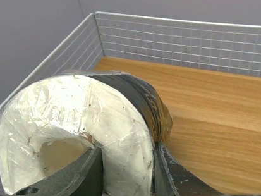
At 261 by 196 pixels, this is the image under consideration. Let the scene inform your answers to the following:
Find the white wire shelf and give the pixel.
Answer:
[205, 40]

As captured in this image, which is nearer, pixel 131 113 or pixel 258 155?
pixel 131 113

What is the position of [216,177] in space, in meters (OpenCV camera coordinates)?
(0.081, 0.075, 0.225)

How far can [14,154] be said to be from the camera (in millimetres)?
132

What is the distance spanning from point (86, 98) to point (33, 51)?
0.28 metres

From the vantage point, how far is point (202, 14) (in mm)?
379

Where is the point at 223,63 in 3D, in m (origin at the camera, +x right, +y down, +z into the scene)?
(0.126, -0.046, 0.330)

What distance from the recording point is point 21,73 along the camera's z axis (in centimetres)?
35.3

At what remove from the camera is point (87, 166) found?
0.331 ft

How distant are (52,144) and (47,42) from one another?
293 mm

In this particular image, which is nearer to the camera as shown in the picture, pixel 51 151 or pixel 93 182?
pixel 93 182

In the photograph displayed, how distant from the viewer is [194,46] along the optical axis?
331 millimetres

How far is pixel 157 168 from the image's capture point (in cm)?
11.2

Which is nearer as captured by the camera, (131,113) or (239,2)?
(131,113)

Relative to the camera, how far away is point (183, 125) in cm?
27.6

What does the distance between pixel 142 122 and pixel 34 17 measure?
0.30 m

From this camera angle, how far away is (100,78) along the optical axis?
13.5 centimetres

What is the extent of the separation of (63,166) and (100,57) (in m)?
0.27
